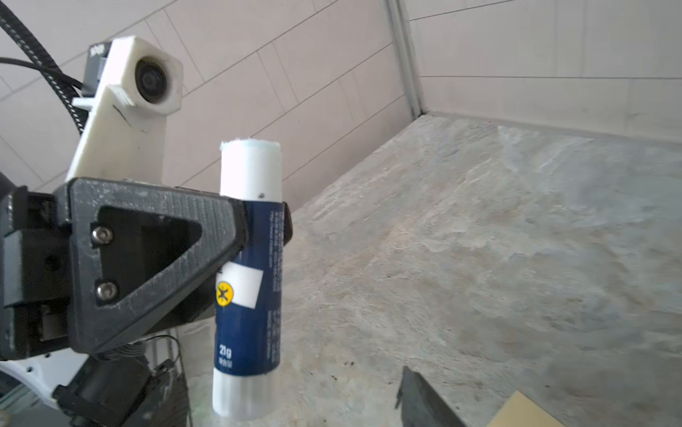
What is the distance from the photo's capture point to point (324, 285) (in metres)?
0.509

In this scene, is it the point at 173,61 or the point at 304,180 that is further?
the point at 304,180

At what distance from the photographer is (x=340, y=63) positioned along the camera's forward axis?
28.43 inches

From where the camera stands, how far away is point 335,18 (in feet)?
2.237

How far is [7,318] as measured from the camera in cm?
10.4

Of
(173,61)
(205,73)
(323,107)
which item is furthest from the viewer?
(323,107)

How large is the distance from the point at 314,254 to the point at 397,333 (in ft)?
0.691

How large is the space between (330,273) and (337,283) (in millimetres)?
26

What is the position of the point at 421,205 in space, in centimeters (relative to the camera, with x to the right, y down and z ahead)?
(13.1, -1.2, 57.1)

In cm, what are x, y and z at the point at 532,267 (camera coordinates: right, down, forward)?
(22.5, 6.0, 42.5)

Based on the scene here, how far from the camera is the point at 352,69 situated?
2.436ft

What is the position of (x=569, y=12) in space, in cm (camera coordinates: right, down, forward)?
(32.6, -27.5, 52.1)

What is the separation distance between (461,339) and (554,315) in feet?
0.312

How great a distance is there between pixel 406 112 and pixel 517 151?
335 mm

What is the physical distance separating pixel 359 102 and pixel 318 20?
0.197m

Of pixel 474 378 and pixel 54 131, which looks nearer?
pixel 474 378

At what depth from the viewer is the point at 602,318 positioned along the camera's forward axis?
361 mm

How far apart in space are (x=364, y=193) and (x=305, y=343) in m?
0.312

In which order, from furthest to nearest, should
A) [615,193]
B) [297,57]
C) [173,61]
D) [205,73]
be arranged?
[297,57] > [205,73] > [615,193] > [173,61]

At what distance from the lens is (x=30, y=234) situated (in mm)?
108

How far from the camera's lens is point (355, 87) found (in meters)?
0.760

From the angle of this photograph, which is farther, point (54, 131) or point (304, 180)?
point (304, 180)

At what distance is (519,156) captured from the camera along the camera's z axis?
22.88 inches
